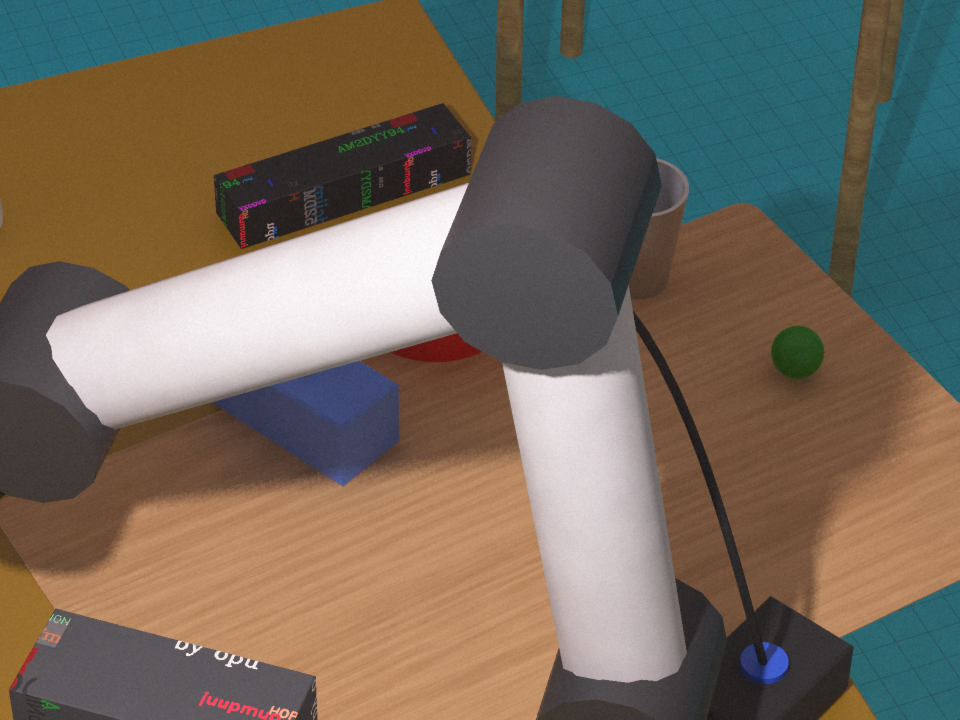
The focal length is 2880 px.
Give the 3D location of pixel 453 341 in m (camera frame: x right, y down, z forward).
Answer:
(-0.019, -0.013, 2.023)

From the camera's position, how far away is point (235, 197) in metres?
2.10

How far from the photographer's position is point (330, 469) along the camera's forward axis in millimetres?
1942

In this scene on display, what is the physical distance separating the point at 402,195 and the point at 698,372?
0.28 m

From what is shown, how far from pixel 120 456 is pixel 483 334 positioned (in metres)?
0.61

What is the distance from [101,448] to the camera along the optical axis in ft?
5.20

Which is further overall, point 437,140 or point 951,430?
point 437,140

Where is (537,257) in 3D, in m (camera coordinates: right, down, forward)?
(0.027, -0.049, 1.373)

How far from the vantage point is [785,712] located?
175.3cm

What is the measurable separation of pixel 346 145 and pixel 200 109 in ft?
0.50

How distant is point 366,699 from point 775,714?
0.848 feet

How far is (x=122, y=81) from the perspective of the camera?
2.26 metres

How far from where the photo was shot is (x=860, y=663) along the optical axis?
2836mm

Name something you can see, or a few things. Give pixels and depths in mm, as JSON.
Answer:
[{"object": "box", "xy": [342, 175], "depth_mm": 2124}]

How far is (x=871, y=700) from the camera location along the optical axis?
2802 mm

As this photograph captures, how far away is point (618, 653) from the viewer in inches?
62.07

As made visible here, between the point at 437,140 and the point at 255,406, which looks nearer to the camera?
the point at 255,406

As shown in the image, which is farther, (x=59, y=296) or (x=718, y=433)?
(x=718, y=433)
